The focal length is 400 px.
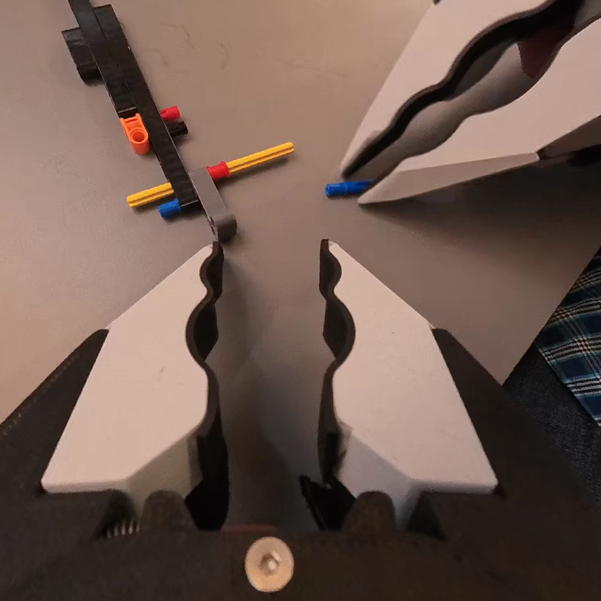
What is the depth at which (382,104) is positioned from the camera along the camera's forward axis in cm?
15.2

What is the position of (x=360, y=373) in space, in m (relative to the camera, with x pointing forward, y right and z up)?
(0.083, 0.012, -0.015)

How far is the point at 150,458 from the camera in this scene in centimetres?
6.4

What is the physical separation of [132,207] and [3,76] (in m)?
0.079

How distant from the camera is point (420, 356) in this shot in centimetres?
8.8

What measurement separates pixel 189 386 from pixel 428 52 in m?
0.139

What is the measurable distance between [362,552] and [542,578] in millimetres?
24

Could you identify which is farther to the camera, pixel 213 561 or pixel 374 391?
pixel 374 391

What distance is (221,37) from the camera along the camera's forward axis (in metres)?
0.180

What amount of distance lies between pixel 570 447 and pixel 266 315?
15.0 centimetres

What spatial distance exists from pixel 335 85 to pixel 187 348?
6.14 inches

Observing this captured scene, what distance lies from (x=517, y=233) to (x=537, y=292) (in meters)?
0.028

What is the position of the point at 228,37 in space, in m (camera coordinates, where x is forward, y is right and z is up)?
(0.181, -0.034, 0.124)

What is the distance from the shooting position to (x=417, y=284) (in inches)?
6.74

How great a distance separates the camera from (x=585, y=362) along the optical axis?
0.686 feet

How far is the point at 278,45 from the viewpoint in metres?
0.185

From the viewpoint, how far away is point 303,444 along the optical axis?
146 mm

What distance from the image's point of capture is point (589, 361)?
0.209 meters

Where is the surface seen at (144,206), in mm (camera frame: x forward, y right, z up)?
(154, -63, 38)
